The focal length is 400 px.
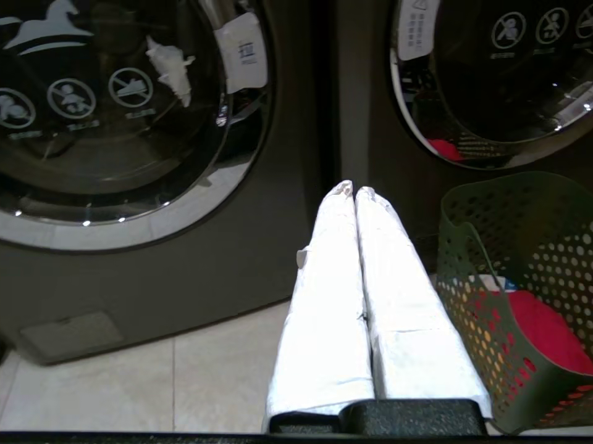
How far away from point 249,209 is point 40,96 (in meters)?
0.344

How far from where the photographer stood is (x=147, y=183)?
0.653 metres

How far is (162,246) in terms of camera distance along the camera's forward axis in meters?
0.728

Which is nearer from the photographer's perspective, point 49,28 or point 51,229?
point 49,28

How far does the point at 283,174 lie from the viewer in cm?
70.9

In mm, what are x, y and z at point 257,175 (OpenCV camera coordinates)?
(-67, -80, 692)

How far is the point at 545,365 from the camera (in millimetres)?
476

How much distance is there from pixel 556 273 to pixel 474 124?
34.8 cm

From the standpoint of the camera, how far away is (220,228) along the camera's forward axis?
2.430 ft

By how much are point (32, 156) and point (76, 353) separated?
468 millimetres

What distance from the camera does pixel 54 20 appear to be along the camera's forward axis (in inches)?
19.06

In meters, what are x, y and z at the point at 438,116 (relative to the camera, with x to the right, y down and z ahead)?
(0.236, -0.176, 0.660)

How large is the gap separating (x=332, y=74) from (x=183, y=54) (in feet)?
0.737

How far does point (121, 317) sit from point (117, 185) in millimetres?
313

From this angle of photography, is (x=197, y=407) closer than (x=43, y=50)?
No

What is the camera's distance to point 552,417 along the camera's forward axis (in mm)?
563

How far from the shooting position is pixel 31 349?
2.711ft

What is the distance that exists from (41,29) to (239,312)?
62.7 cm

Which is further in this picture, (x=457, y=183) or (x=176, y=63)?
(x=457, y=183)

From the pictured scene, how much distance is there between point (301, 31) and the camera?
1.897 feet

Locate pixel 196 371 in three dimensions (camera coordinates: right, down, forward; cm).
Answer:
(-20.6, 30.9, 83.8)
